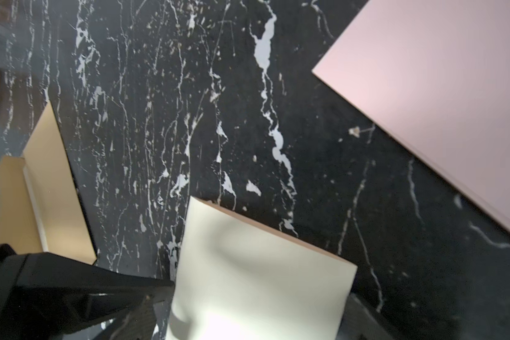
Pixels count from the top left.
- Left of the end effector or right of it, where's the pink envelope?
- I'm going with right.
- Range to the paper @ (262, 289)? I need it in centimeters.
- 11.4 cm from the camera.
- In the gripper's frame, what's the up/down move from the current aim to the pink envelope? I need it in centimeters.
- 9.0 cm up in the tool frame.
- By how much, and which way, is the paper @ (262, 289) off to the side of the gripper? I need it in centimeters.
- Looks like 0.6 cm right.
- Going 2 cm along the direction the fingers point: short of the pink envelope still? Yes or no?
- yes
